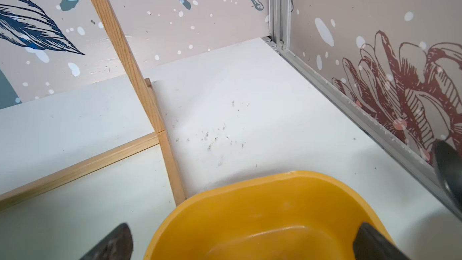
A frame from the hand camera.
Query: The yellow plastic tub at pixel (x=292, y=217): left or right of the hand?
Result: right
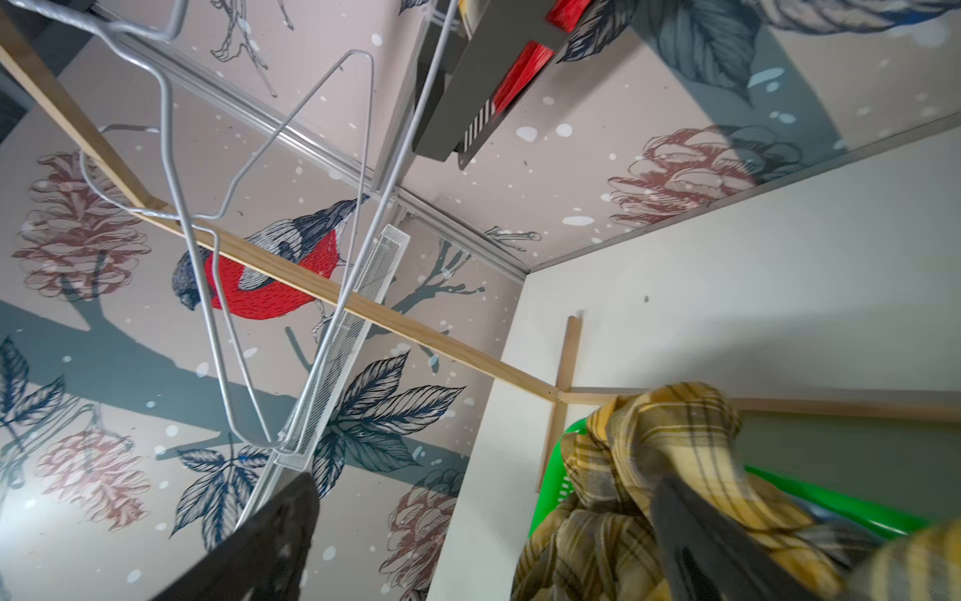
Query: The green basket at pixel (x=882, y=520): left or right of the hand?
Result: right
